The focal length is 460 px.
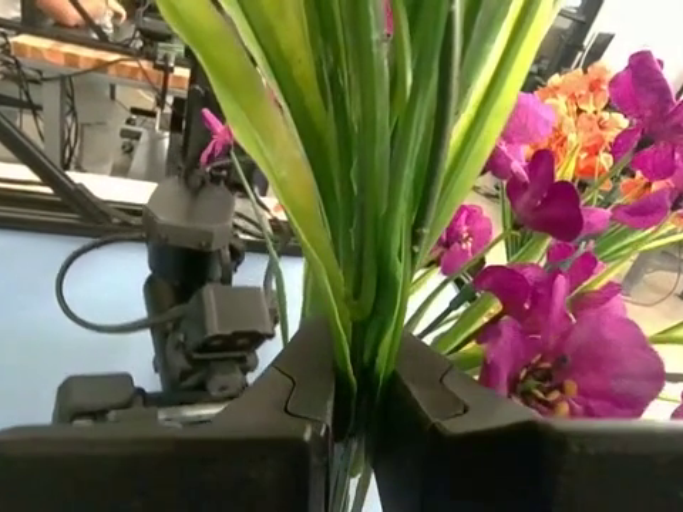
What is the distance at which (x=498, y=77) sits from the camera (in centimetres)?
7.6

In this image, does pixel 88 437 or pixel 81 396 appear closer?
pixel 88 437

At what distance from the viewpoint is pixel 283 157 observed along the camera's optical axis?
0.237 ft

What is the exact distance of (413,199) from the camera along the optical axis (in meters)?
0.075

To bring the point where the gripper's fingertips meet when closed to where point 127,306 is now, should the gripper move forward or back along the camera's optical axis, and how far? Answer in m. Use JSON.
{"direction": "forward", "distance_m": 0.359}

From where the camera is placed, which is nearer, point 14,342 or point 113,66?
point 14,342

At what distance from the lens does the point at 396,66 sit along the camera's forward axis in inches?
2.66

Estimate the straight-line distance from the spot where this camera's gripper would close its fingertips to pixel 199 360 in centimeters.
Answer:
20.7

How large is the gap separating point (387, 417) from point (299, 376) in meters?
0.018

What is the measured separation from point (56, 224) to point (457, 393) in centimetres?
59.1

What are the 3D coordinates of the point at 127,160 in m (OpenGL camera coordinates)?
(-1.064, 0.477, -2.224)

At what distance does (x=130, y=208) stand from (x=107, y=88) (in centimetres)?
136.3

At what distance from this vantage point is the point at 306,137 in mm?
71

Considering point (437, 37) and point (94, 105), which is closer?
point (437, 37)

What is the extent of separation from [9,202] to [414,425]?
25.27 inches

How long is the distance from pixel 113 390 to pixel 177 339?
5.2cm

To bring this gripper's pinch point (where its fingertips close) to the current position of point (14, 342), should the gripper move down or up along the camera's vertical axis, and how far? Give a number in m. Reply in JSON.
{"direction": "down", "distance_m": 0.059}

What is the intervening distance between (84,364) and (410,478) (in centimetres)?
40.2

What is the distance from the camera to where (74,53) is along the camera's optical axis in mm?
1304

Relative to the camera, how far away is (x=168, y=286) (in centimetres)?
32.2

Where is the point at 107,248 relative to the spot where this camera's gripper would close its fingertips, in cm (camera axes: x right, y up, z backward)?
(-28.7, 2.7, -43.2)

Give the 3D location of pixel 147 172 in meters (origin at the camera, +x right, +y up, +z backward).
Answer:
(-0.932, 0.399, -2.156)

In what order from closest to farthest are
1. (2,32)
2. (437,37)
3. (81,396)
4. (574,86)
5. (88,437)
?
(88,437)
(437,37)
(81,396)
(574,86)
(2,32)

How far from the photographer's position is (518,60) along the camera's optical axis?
7.6 centimetres

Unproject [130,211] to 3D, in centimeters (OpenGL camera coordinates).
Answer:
(-28.3, 6.0, -60.0)

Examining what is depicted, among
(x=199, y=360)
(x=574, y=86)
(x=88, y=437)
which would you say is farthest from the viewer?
(x=574, y=86)

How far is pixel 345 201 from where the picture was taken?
75mm
